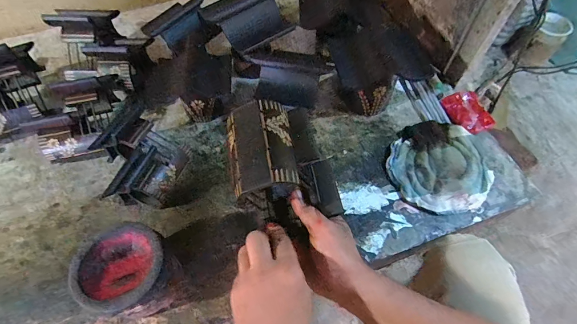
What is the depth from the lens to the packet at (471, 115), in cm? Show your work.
Opposite edges: (454, 93), (480, 132)
Actual size parallel to the image plane ~ 8.6 cm
Size in pixels = sqrt((480 - 454)**2 + (132 - 93)**2) = 47 px
Focal length ~ 330 px
Depth = focal length * actual size / size in pixels = 330 * 8.6 / 47 = 60.4 cm
